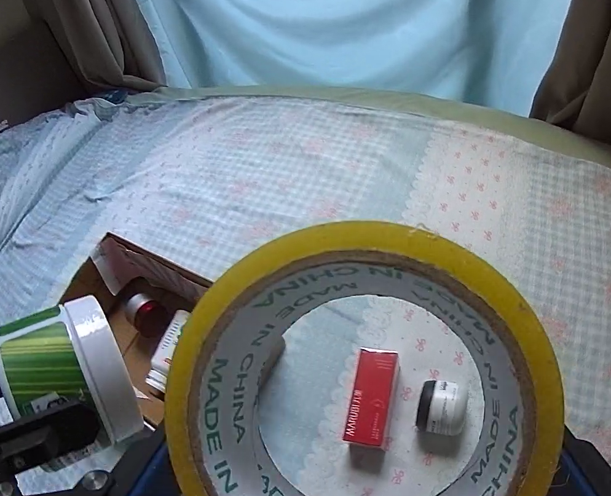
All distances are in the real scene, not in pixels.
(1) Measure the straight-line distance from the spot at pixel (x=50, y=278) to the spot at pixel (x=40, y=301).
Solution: approximately 54 millimetres
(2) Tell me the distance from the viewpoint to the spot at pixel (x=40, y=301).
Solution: approximately 618 millimetres
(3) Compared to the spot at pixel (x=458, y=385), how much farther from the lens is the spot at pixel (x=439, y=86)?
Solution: approximately 543 millimetres
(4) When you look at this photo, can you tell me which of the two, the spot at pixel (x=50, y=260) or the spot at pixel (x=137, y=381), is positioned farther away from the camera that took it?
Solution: the spot at pixel (x=50, y=260)
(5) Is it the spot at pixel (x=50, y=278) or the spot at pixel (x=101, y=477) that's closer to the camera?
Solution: the spot at pixel (x=101, y=477)
